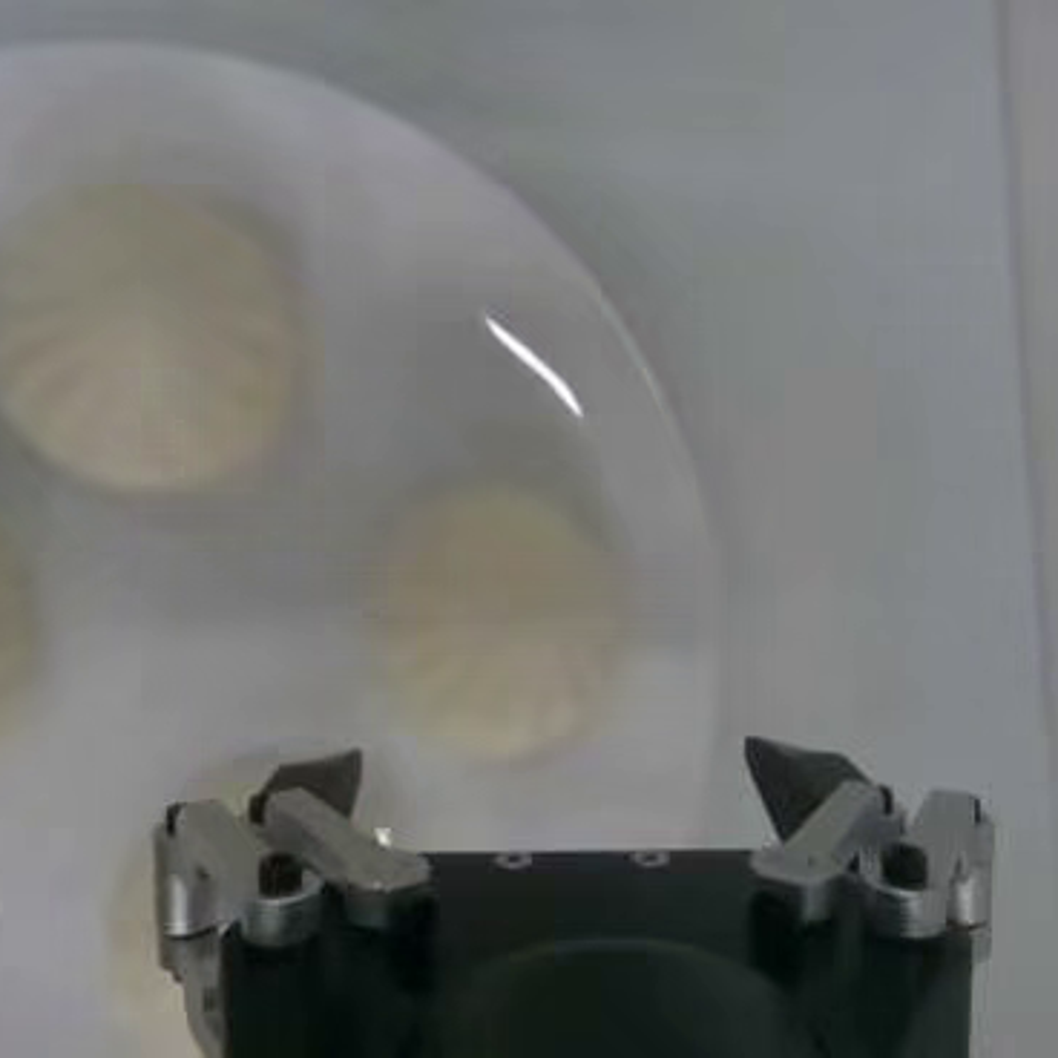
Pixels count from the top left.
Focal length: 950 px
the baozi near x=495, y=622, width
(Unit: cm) 8.4 centimetres
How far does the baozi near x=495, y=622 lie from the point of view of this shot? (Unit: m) 0.301 metres
